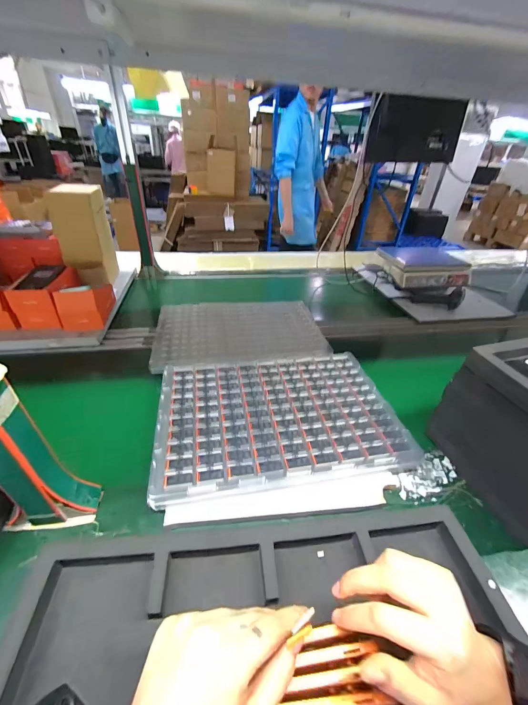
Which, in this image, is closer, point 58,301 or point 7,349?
point 7,349

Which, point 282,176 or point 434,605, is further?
point 282,176

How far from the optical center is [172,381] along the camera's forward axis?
2.010ft

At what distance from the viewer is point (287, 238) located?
7.914 feet

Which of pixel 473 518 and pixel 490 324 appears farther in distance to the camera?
pixel 490 324

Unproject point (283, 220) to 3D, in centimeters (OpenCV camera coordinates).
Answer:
(14.8, -101.3, 220.6)

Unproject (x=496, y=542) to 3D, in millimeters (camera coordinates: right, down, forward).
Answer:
(364, 297, 450)

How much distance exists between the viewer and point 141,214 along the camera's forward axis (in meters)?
1.039

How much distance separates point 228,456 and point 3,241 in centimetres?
97.6

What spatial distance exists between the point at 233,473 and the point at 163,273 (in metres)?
1.006

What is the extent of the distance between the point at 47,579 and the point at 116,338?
2.186 ft

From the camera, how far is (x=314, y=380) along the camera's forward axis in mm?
643

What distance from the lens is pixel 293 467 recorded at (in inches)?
18.38

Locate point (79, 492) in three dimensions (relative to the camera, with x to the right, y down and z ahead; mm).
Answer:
(-276, 210, 430)

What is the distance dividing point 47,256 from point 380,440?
1.146m

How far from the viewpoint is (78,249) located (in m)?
0.931

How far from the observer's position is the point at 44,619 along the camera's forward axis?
284 mm

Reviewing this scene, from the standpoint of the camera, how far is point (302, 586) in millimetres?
329

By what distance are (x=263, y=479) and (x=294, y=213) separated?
2.122m

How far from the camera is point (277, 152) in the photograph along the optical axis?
1920 mm

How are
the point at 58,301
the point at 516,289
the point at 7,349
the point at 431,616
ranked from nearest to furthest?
the point at 431,616 < the point at 7,349 < the point at 58,301 < the point at 516,289

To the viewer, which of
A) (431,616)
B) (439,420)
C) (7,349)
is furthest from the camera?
(7,349)

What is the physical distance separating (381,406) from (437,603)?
1.281 ft
